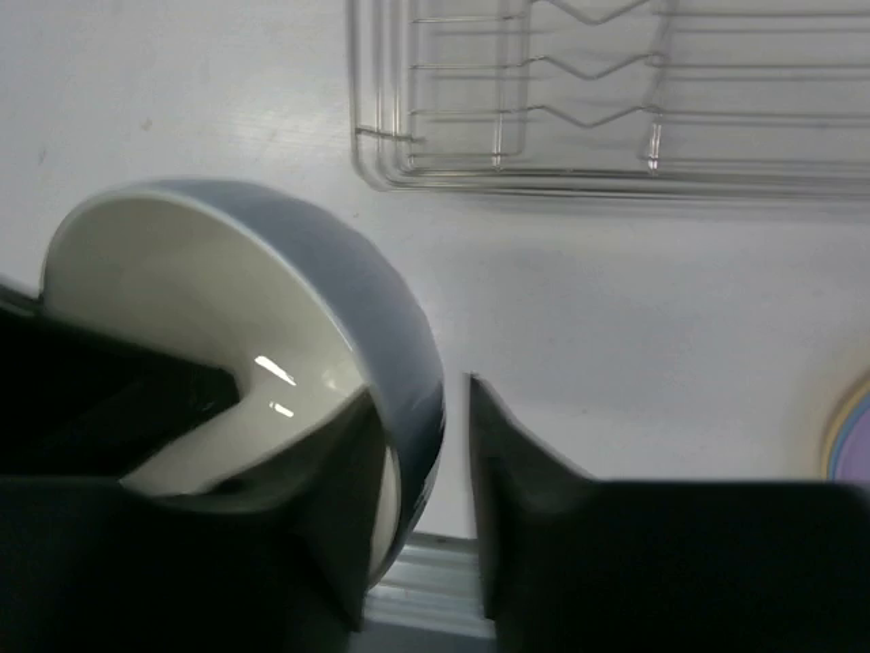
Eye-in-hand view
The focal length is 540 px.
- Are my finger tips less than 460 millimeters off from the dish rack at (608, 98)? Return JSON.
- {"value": true}
